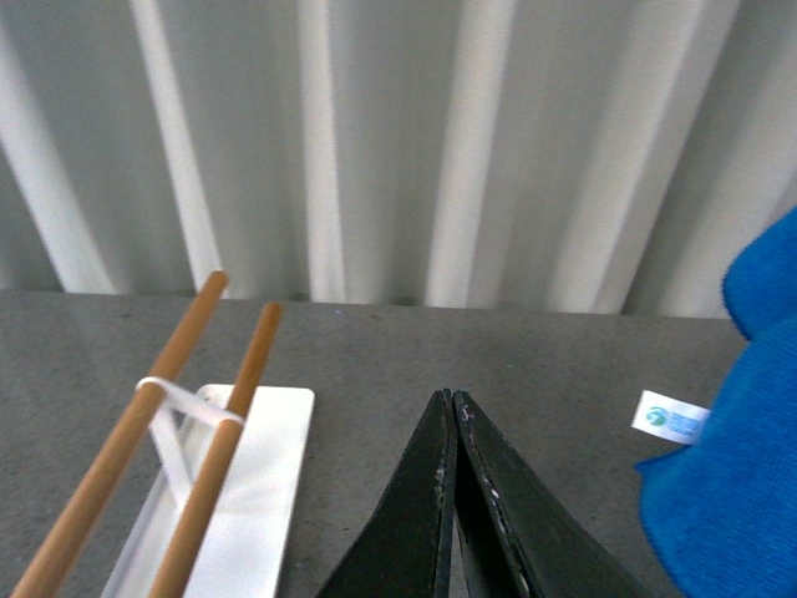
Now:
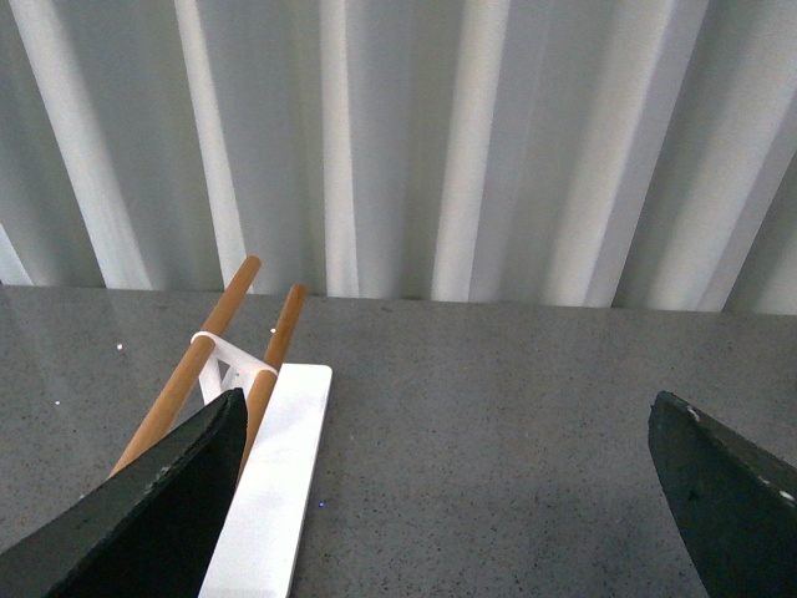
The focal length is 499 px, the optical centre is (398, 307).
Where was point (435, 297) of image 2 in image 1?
[430, 300]
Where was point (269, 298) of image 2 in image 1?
[245, 304]
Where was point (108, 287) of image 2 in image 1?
[65, 290]
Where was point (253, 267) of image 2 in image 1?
[218, 285]
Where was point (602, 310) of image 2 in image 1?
[611, 318]
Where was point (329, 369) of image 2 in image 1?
[310, 393]
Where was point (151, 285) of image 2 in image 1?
[114, 288]
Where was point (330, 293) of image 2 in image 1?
[314, 297]
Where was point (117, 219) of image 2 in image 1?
[71, 218]
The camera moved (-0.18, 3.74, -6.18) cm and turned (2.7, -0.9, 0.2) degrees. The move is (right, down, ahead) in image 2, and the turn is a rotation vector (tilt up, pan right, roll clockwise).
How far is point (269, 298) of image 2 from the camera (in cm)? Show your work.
In image 1: (245, 304)
Lens distortion: small
With the camera's turn undone = (245, 304) rotated by (-2.7, 0.9, -0.2) degrees = (253, 328)
Parallax in y = 328 - 298 = 30 px
Pixels from centre = 328 - 307 = 21 px
Depth = (focal length * move down - pixels from centre * move ahead) / parallax = (499 * 3.74 - 21 * (-6.18)) / 30 = (1866.26 - (-129.78)) / 30 = 1996.04 / 30 = 66.5 cm
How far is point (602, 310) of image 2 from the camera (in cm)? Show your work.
In image 1: (611, 318)
Lens distortion: small
With the camera's turn undone = (611, 318) rotated by (-2.7, 0.9, -0.2) degrees = (621, 341)
Parallax in y = 341 - 310 = 31 px
Pixels from centre = 341 - 307 = 34 px
Depth = (focal length * move down - pixels from centre * move ahead) / parallax = (499 * 3.74 - 34 * (-6.18)) / 31 = (1866.26 - (-210.12)) / 31 = 2076.38 / 31 = 67.0 cm
